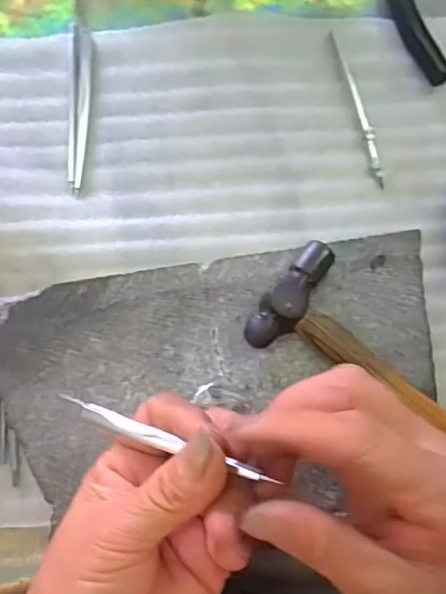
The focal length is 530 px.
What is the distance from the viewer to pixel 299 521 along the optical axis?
0.557ft

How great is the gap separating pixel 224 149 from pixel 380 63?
0.407ft

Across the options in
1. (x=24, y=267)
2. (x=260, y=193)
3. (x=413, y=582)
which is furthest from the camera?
(x=260, y=193)

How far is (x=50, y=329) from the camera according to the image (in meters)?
0.281

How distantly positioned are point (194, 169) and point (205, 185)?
1.2 centimetres

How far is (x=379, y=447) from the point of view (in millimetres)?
169

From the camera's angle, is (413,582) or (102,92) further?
(102,92)

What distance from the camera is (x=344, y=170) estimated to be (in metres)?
0.381

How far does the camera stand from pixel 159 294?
0.959 ft

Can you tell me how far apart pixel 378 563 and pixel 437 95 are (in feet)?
1.098

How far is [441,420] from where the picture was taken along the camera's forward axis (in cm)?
29.6

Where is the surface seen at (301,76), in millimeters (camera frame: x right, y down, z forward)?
(52, -146, 386)

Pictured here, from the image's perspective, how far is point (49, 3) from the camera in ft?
1.225

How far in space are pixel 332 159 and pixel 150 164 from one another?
0.124 metres

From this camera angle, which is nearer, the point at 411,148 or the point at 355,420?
the point at 355,420

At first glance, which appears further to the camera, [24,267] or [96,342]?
[24,267]

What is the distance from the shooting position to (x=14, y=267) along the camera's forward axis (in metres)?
0.335

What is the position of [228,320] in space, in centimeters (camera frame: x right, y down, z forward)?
(0.3, 1.4, 29.7)

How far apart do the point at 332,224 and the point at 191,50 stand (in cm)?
14.7

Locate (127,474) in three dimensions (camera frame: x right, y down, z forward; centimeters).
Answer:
(-3.9, 7.3, 20.8)

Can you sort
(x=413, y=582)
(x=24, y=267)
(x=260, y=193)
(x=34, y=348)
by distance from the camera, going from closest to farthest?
(x=413, y=582) < (x=34, y=348) < (x=24, y=267) < (x=260, y=193)

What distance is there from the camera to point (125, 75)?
0.365 metres

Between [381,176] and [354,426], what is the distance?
0.836 ft
